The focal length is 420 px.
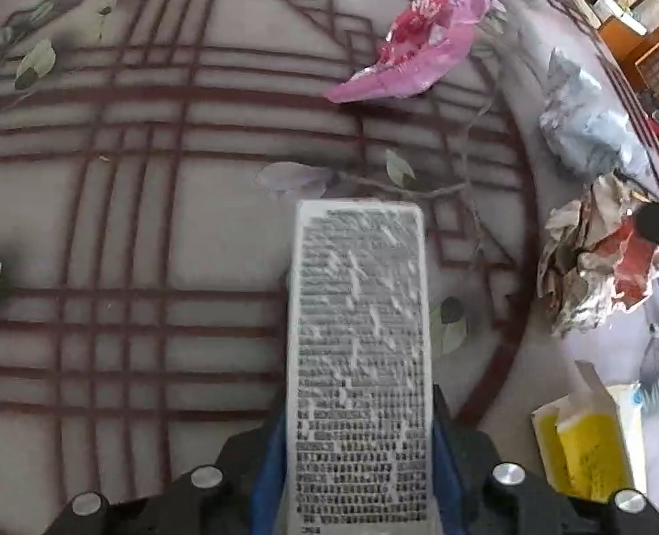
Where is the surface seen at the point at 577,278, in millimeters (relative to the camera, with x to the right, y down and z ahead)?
(111, 3, 162)

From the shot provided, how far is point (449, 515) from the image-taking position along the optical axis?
74mm

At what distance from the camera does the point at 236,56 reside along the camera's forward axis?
0.658ft

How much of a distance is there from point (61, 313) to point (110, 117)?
0.10 meters

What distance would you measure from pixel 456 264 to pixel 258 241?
0.299 ft

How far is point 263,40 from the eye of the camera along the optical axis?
210 mm

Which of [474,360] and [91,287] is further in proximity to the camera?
[474,360]

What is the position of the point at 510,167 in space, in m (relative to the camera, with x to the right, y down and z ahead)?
(0.106, -0.061, 0.224)

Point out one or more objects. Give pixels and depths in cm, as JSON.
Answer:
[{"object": "patterned marble table", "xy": [108, 289], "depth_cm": 14.4}]

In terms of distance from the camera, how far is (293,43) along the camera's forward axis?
0.704 ft

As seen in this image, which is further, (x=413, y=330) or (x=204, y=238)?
(x=204, y=238)

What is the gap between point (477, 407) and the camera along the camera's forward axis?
166 mm

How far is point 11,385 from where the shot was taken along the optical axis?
12.0 centimetres

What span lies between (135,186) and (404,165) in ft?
0.42

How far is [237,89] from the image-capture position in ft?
0.63

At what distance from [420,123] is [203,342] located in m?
0.16

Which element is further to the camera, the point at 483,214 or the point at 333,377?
the point at 483,214

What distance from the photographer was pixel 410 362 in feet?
0.34
